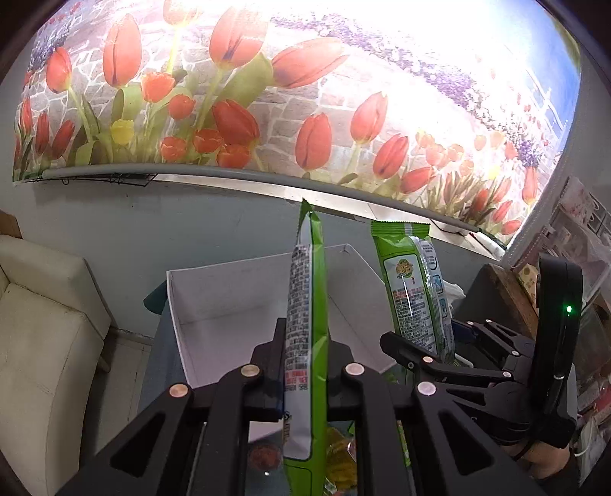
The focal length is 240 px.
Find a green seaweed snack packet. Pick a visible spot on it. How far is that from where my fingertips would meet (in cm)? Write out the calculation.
Where the fingertips would meet: at (301, 324), depth ≈ 13.1 cm
Green seaweed snack packet: at (304, 450), depth ≈ 5.7 cm
Ahead = object depth − fingertip depth = 5.7 − 13.1 = -7.4 cm
Right of the fingertips ≈ 0.1 cm
Down from the fingertips ≈ 2.4 cm
Distance = √(ahead² + right² + down²) = √((-7.4)² + 0.1² + 2.4²) = 7.8 cm
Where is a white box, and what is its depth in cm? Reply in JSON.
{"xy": [225, 309], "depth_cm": 34.4}
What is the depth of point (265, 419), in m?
0.065
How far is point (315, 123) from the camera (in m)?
0.320
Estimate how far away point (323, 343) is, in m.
0.081
